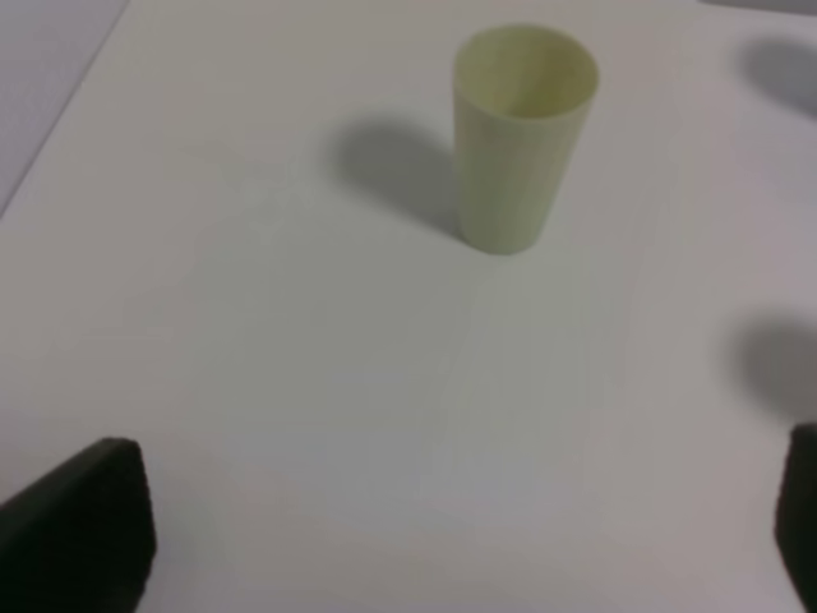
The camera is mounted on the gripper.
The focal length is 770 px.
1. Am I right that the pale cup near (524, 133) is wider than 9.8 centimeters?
No.
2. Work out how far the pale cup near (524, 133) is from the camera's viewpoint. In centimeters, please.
31.8 centimeters.
